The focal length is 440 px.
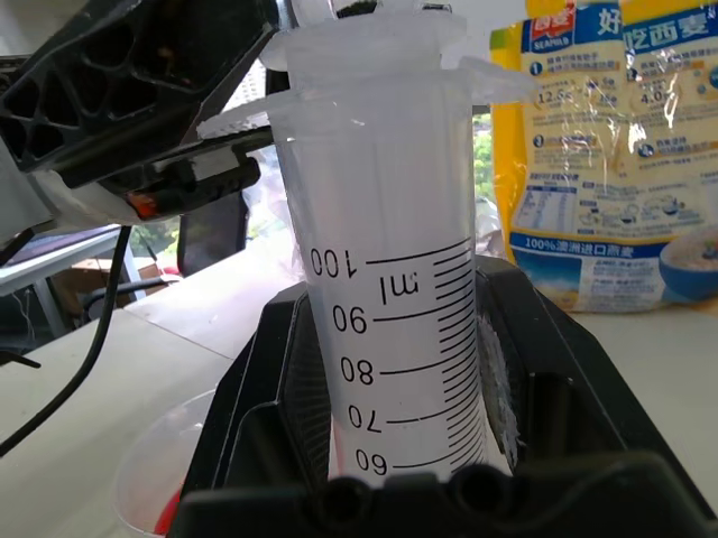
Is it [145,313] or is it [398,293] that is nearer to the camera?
[398,293]

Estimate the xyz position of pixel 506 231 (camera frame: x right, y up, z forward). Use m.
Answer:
(0.140, 0.034, 0.402)

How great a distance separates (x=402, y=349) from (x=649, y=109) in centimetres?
36.0

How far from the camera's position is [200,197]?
15.6cm

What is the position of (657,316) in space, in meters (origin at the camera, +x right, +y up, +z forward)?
(0.262, -0.041, 0.373)

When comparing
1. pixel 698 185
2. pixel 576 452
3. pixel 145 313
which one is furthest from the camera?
pixel 145 313

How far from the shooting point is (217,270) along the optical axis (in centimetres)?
62.7

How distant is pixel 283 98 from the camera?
68mm

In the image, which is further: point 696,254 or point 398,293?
point 696,254

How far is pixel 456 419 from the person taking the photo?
0.268ft

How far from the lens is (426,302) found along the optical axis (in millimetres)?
73

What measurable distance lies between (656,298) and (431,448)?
0.359 m

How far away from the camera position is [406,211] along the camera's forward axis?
6.9 cm

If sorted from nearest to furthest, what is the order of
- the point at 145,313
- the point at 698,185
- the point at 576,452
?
the point at 576,452, the point at 698,185, the point at 145,313

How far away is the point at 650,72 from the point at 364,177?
14.52 inches

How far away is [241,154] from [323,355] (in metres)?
0.109

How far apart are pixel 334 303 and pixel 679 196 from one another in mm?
362

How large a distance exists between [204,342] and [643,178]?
1.373 feet

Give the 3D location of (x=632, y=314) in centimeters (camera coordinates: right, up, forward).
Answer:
(24.4, -4.0, 38.1)

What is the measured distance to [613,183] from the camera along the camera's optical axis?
33.4cm

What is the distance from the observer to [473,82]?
0.230 feet

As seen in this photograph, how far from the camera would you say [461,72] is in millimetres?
67
